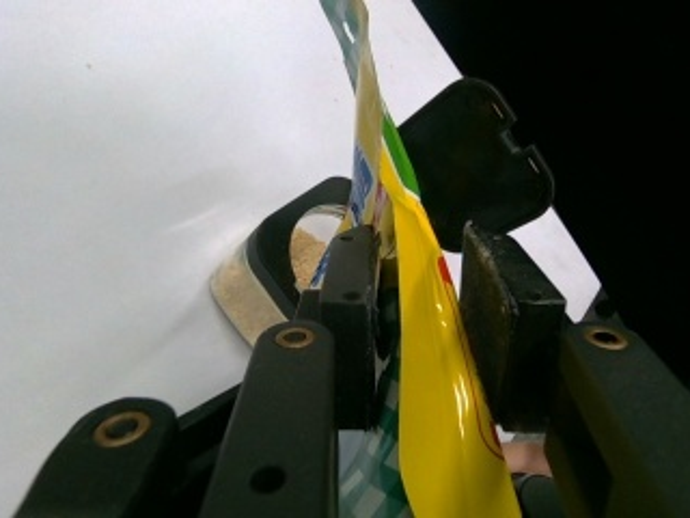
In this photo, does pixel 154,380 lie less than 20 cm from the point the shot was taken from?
no
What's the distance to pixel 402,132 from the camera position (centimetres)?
23.4 cm
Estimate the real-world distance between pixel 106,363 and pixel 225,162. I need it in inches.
5.4 in
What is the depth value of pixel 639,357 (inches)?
2.6 in
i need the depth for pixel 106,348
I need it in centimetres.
24.3 cm
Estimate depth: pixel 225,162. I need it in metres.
0.305 m
